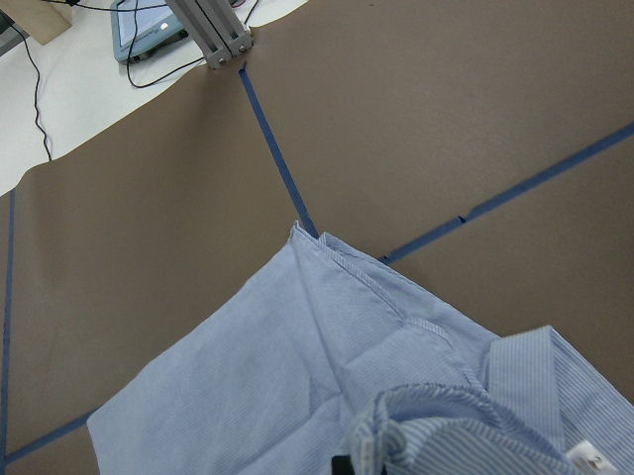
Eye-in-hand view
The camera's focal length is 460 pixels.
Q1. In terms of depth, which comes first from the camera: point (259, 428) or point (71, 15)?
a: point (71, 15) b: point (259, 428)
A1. b

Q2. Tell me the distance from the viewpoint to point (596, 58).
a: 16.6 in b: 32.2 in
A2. a

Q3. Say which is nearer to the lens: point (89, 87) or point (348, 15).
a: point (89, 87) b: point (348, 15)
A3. b

